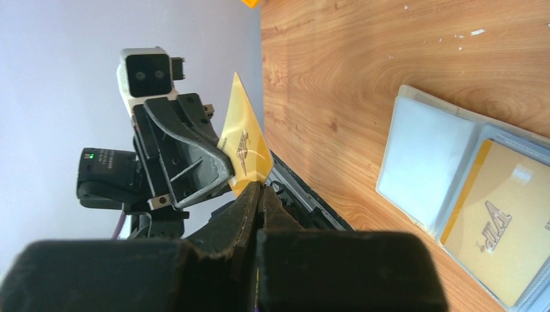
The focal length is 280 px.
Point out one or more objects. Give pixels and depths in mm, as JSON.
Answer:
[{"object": "thin stiff card", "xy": [243, 146], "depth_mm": 156}]

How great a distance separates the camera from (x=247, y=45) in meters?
0.671

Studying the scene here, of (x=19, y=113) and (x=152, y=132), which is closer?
(x=152, y=132)

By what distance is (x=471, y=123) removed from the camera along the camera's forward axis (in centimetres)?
17.4

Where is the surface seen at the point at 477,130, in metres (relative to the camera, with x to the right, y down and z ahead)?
(0.128, -0.015, 0.172)

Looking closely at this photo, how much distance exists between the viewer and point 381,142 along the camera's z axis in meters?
0.273

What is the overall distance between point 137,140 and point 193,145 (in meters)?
0.077

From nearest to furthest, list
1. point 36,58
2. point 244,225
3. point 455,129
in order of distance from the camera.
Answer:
1. point 244,225
2. point 455,129
3. point 36,58

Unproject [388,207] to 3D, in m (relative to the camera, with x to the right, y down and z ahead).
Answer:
(0.115, 0.052, 0.273)

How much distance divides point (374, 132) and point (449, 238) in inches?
4.72

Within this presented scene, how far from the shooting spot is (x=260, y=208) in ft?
0.344

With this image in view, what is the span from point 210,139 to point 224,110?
507 mm

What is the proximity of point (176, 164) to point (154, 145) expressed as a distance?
2.7 centimetres

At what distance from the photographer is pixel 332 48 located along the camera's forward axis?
0.342 metres

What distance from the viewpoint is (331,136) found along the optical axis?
0.370 m

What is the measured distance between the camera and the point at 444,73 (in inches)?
7.80

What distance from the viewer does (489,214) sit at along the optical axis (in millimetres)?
168

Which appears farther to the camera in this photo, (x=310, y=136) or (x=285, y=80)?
(x=285, y=80)
